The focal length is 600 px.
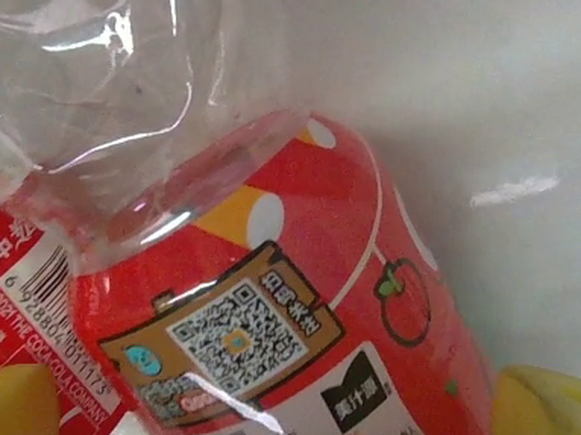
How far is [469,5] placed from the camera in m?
0.112

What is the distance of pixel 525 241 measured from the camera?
5.38 inches

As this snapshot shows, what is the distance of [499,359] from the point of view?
0.507 feet

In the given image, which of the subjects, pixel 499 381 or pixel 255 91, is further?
pixel 255 91

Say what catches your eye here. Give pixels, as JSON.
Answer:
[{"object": "red-labelled bottle", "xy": [301, 350]}, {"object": "overlapping clear bottle", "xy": [75, 47]}]

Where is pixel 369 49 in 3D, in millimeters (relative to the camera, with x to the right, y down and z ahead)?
(16, -34, 118)

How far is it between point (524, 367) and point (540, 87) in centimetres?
5.8

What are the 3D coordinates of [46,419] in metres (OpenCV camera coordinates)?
(-0.037, 0.031, 0.091)

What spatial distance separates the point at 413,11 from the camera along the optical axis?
11.3cm

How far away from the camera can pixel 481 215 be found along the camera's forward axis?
0.134 meters

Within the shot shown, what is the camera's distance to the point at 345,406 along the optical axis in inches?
3.66

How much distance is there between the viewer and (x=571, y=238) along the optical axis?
135 millimetres

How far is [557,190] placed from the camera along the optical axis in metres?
0.130

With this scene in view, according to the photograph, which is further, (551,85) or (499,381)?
(551,85)

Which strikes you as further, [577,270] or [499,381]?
[577,270]

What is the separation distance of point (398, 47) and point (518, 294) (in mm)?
67

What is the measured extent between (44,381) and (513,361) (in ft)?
0.373

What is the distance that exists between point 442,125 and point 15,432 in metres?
0.095
